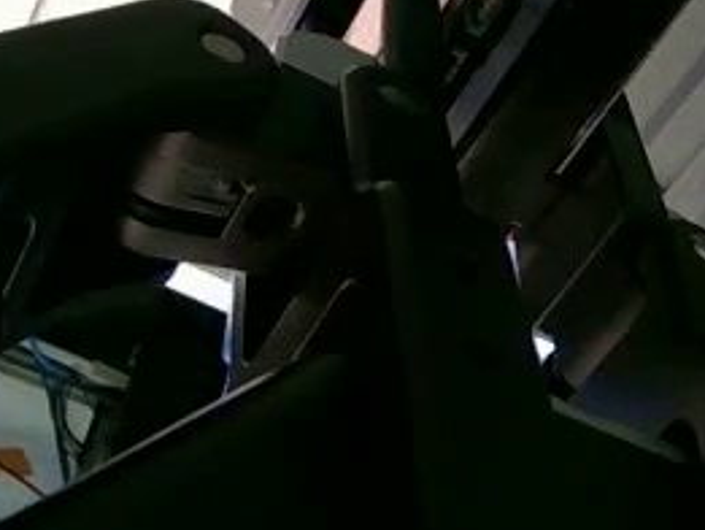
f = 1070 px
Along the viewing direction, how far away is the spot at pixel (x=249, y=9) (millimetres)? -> I'd say 281 millimetres.
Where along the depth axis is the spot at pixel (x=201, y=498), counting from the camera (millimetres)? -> 73 millimetres from the camera.
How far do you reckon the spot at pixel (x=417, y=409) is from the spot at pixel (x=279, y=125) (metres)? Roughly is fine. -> It comes to 0.05 metres.
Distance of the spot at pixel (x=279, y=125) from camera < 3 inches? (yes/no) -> No
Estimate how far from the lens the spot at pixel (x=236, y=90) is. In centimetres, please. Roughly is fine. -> Around 11 centimetres.
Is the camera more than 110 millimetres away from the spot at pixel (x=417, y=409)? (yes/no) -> No
